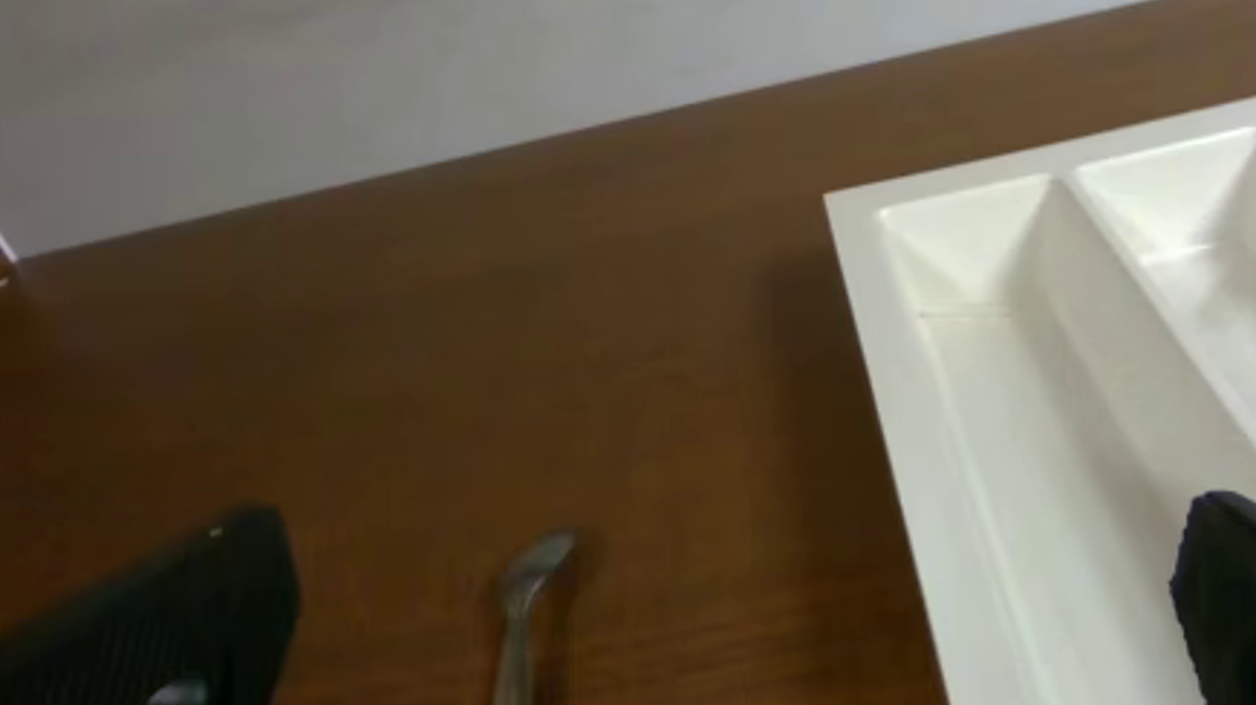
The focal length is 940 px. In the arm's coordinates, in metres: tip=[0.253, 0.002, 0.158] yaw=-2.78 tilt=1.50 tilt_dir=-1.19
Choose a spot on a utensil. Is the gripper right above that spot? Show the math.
Utensil: at (524, 576)
Spot straight below the gripper: below the image
Offset right in the image ≈ -0.112 m
Offset up in the image ≈ 0.144 m
Image right, in the arm's axes = (cos(yaw), sin(yaw)) = (cos(-2.78), sin(-2.78)) = (-0.935, -0.354)
Image up, in the arm's axes = (-sin(yaw), cos(yaw)) = (0.354, -0.935)
Move = offset right · image right + offset up · image up = -0.112 · (-0.935, -0.354) + 0.144 · (0.354, -0.935) = (0.156, -0.095) m
New position = tip + move = (0.253, 0.002) + (0.156, -0.095) = (0.409, -0.093) m
Length of the move = √(0.156² + (-0.095)²) = 0.183 m
Lined up (within 0.02 m)? 0.183 ≥ 0.02, so no
